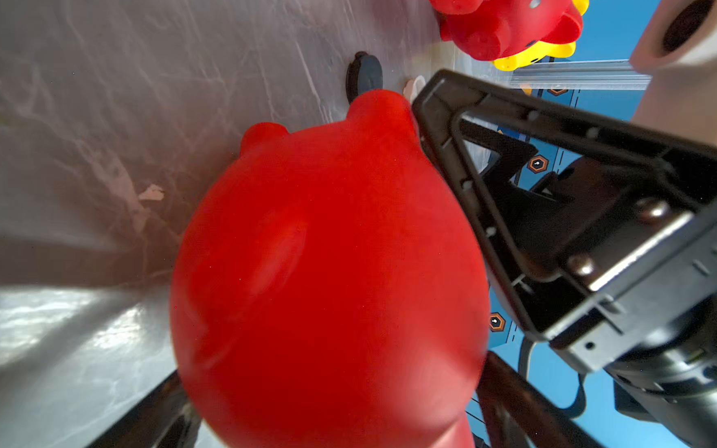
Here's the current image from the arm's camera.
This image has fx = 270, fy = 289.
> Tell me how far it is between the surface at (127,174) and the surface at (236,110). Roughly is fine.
5 cm.
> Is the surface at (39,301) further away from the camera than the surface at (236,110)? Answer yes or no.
No.
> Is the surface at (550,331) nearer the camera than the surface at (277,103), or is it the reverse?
The surface at (550,331).
